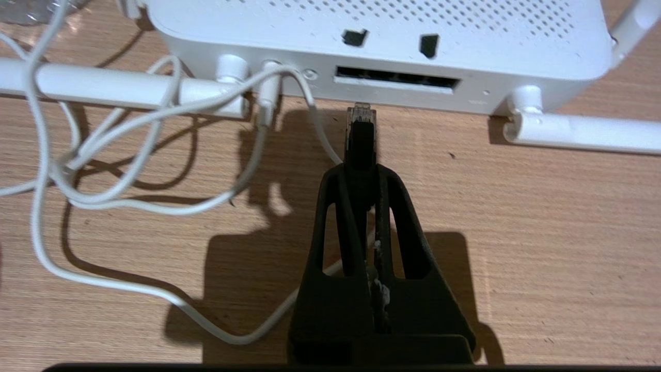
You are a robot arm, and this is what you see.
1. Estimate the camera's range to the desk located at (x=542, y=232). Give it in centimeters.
approx. 15.5 cm
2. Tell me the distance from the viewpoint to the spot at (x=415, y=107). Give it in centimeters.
approx. 16.9 cm
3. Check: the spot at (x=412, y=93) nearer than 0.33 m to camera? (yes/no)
yes
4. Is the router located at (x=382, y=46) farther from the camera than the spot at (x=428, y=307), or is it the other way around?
the router located at (x=382, y=46)
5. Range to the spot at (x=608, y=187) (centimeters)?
approx. 16.5 cm
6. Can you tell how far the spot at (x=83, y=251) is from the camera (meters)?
approx. 0.136 m
